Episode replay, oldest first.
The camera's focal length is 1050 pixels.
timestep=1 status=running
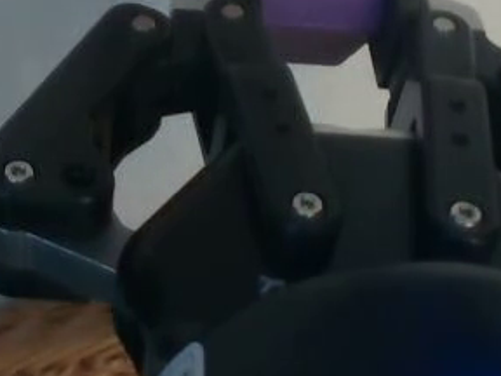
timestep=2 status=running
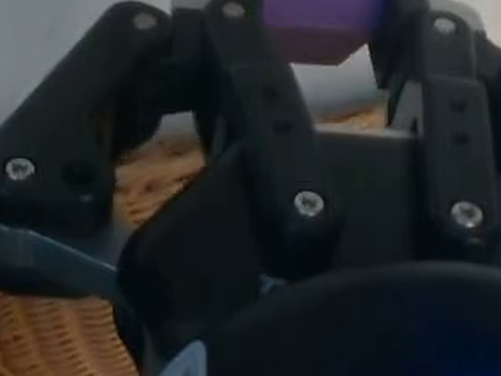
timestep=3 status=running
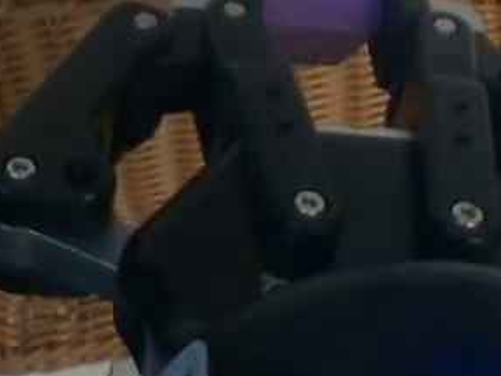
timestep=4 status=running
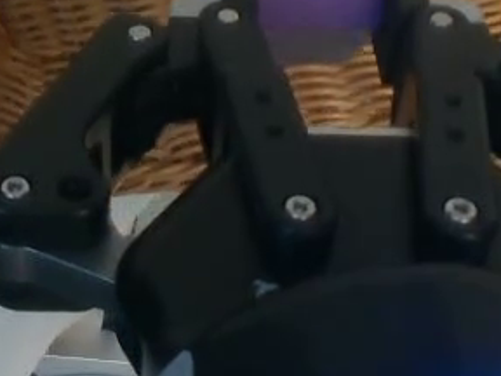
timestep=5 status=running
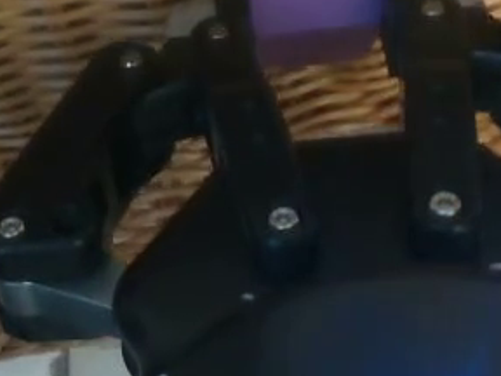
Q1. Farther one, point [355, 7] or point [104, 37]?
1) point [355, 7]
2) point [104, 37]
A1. 2)

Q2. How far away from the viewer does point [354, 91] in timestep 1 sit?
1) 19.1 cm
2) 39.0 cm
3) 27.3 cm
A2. 2)

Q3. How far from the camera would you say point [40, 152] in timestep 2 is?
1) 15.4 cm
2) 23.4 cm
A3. 1)

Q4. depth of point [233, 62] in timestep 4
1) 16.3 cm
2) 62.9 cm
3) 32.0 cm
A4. 1)

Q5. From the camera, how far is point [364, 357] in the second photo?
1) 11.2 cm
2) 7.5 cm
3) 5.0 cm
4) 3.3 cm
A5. 1)

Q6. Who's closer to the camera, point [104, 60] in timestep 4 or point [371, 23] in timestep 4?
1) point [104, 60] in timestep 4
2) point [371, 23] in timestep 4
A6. 1)

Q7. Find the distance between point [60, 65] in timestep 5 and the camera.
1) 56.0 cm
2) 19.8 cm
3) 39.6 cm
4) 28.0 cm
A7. 4)

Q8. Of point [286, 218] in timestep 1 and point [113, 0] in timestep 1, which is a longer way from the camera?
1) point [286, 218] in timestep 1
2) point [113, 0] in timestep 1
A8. 2)

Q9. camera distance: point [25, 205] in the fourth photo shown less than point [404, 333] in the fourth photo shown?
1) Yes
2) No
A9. 2)

